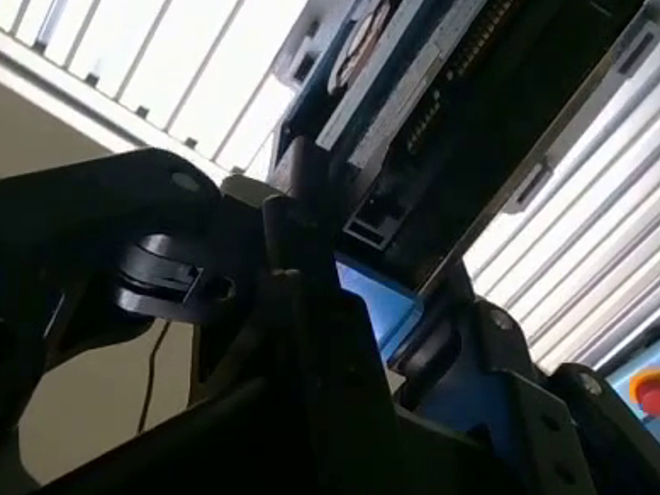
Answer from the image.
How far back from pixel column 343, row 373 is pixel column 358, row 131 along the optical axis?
6.2 cm
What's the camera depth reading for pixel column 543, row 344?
55.4 cm
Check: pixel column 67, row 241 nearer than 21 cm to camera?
yes
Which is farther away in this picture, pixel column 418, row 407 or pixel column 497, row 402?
pixel column 418, row 407
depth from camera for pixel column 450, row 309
13.1 cm
